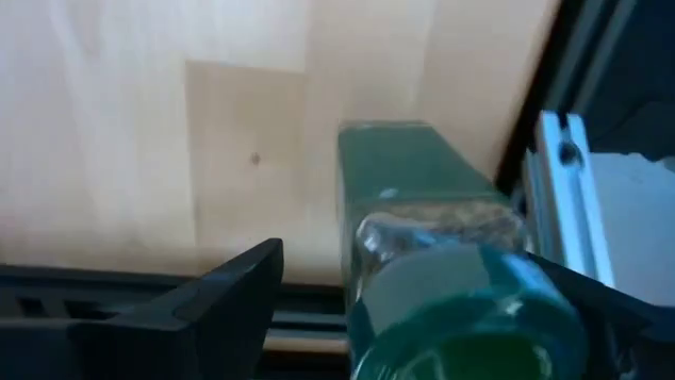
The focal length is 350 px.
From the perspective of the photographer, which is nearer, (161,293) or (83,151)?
(83,151)

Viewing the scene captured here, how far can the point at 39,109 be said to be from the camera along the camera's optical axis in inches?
5.48

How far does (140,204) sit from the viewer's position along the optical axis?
16.1 centimetres

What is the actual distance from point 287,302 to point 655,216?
0.194 m

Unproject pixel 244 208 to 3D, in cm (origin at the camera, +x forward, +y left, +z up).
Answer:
(16.5, 4.4, -0.9)

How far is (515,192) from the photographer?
0.160m

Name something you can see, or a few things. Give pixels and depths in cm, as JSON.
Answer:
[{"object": "green-lidded jar", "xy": [450, 266], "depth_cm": 5.7}]

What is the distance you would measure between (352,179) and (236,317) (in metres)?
0.046

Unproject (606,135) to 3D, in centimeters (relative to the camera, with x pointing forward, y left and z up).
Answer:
(15.0, -11.9, 2.4)

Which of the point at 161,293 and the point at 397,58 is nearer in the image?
the point at 397,58

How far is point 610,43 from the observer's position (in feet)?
0.426

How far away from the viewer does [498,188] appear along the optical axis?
0.537 feet

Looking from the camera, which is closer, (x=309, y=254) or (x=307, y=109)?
(x=307, y=109)

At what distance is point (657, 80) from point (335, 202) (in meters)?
0.144

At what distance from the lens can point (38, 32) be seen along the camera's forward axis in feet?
0.416

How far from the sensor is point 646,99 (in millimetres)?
143

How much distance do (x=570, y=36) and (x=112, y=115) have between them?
0.184m

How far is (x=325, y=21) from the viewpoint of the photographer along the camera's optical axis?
0.130 meters
